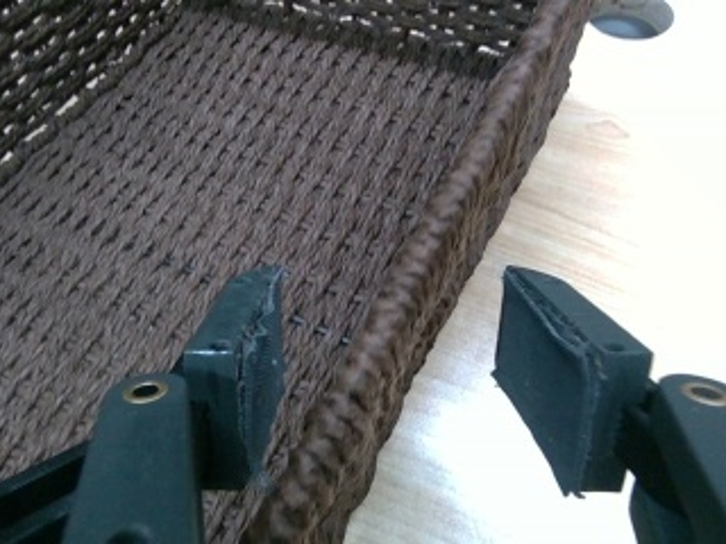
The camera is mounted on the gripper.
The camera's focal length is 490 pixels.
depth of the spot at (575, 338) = 3.0 in
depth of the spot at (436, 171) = 9.5 in
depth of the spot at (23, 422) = 7.7 in
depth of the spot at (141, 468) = 2.1 in
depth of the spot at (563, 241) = 9.0 in
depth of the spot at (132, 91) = 11.2 in
